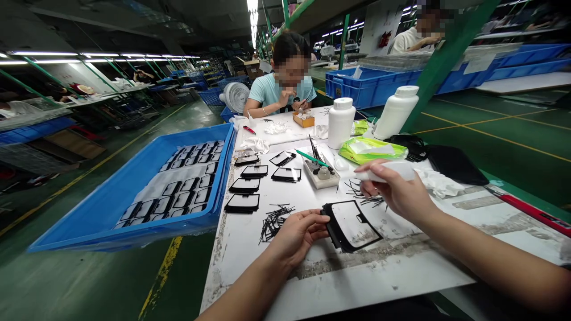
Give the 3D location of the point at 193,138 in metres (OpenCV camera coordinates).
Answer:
(-0.603, -0.180, 0.873)

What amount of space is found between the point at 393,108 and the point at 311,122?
0.304 metres

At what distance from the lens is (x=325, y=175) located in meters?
0.333

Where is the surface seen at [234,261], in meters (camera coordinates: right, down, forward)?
(-0.102, 0.242, 0.256)

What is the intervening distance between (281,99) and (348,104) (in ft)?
1.523

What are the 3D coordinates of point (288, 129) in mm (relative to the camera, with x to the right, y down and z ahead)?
(-12, -182, 635)

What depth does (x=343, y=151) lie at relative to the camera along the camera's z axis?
0.418 metres

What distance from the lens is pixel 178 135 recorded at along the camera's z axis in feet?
2.735

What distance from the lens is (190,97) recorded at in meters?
4.365

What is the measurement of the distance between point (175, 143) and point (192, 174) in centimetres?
40.2

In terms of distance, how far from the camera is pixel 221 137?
0.892 metres

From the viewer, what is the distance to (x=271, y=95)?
0.859 m

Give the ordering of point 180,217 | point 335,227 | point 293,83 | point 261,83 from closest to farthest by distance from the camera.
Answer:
point 335,227, point 180,217, point 261,83, point 293,83

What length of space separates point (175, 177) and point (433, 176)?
916 mm

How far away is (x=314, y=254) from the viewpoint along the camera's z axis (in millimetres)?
246

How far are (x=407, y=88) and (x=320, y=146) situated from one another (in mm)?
292

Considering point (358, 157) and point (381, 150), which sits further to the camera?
point (358, 157)

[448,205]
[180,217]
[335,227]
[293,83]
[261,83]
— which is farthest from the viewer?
[293,83]

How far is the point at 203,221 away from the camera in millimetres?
390

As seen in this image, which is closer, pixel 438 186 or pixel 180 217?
pixel 438 186

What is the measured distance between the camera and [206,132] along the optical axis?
85.4 cm

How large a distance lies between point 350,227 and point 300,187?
15.2 centimetres

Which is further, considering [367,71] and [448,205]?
[367,71]
